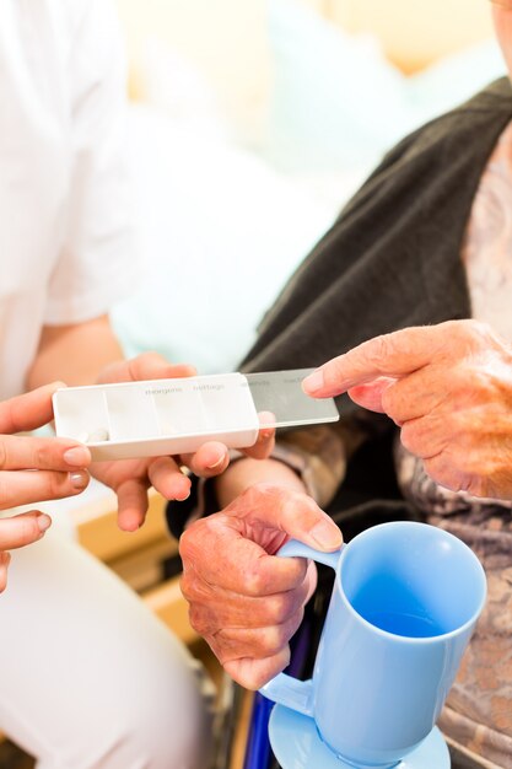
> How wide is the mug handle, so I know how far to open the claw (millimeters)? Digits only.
18
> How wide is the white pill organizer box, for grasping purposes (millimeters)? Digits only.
40
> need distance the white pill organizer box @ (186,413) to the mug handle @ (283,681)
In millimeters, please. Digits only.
156
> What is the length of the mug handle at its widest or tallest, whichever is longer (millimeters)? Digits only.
84
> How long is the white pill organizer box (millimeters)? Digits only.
156
